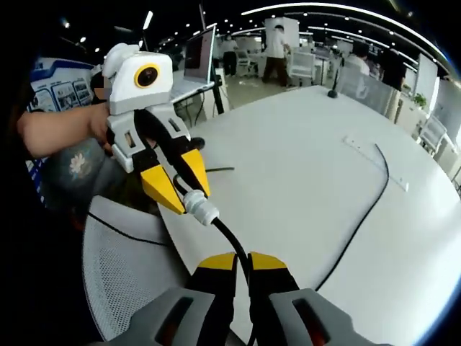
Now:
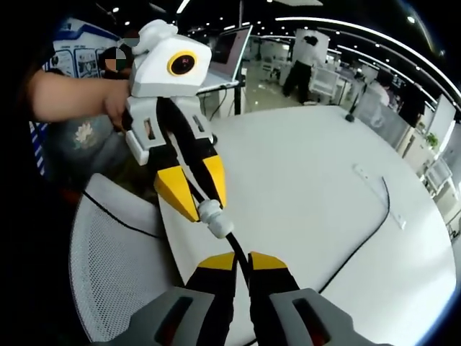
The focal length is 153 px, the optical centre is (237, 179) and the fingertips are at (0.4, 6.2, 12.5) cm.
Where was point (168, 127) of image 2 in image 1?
[147, 135]
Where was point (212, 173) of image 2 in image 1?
[192, 165]
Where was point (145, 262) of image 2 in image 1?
[156, 269]
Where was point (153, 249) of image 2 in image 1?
[162, 256]
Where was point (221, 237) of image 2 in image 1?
[207, 224]
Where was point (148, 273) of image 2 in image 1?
[161, 279]
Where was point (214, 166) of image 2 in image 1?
[193, 160]
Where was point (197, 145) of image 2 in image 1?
[175, 144]
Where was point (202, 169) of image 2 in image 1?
[181, 164]
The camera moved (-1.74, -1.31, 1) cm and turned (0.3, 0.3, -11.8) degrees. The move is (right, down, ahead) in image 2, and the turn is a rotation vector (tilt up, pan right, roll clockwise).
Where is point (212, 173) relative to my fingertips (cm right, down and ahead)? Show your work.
Same point in image 1: (192, 165)
Lens distortion: small
With the camera's turn undone = (192, 165) rotated by (-0.3, -0.3, 11.8) degrees = (195, 157)
Disparity in x = 195 - 212 = -17 px
Pixels from centre = 195 - 237 = -42 px
Depth = (focal length × move right - pixels from centre × move ahead) / disparity = (153 × (-1.74) - (-42) × 1) / (-17) = (-266.22 - (-42)) / (-17) = -224.22 / (-17) = 13.2 cm
Right of the camera = (x - centre x) × depth / focal length = (212 - 237) × 13.2 / 153 = -2.2 cm
Down from the camera = (y - centre y) × depth / focal length = (173 - 179) × 13.2 / 153 = -0.5 cm
From the fingertips = (right, down, depth) - fingertips = (-2.2, -0.5, 13.2) - (0.4, 6.2, 12.5) = (-2.6, -6.7, 0.7) cm
Between the fingers? no
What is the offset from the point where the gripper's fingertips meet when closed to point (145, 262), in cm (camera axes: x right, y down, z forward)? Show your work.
Same point in image 1: (156, 269)
Lens distortion: too large to triangulate
Estimated depth ≈ 20.6 cm
Right of the camera ≈ -16.3 cm
Down from the camera ≈ 14.7 cm
From the fingertips = (right, down, depth) - fingertips = (-16.3, 14.7, 20.6) - (0.4, 6.2, 12.5) = (-16.7, 8.5, 8.1) cm
Between the fingers? no
